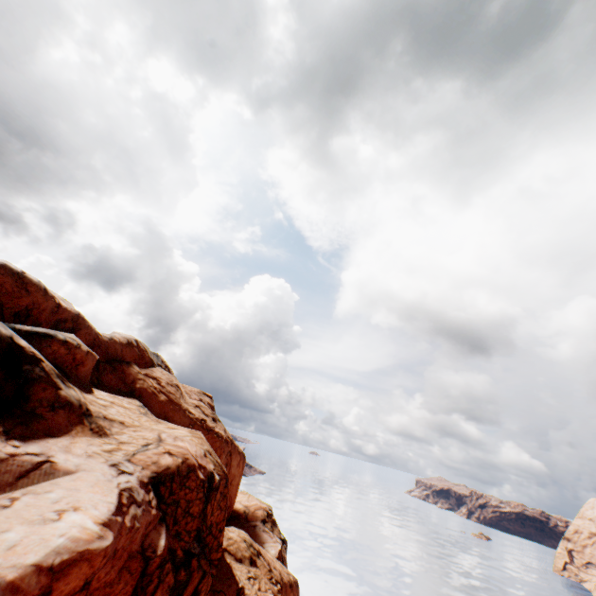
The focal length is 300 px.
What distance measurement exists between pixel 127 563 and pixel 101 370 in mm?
17445

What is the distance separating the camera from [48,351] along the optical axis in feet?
62.5

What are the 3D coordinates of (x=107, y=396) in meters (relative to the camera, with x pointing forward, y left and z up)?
(22.29, 14.08, -7.36)

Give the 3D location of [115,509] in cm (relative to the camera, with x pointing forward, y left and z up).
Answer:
(1225, 738, -859)

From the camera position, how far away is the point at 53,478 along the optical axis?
13.0 m

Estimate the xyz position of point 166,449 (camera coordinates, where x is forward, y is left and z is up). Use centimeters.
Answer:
(1784, 780, -900)

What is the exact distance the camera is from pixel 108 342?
90.9ft

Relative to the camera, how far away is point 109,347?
1081 inches

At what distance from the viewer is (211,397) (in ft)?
163

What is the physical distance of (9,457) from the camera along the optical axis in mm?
12543

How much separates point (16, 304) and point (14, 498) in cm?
1393

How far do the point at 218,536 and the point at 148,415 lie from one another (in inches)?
384

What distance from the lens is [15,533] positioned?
32.8ft

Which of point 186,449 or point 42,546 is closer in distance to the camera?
point 42,546

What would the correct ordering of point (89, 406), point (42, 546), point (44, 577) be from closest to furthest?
point (44, 577), point (42, 546), point (89, 406)

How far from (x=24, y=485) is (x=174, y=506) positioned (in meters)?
6.50

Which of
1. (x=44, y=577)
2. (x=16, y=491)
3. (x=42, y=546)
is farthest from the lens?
(x=16, y=491)

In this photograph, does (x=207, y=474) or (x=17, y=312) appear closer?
(x=207, y=474)

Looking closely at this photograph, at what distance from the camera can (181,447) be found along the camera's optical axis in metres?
18.6

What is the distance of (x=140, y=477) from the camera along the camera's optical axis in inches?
588

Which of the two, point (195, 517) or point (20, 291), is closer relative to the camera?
point (195, 517)

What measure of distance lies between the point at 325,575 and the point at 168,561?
227 ft

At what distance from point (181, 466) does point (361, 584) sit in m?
71.6
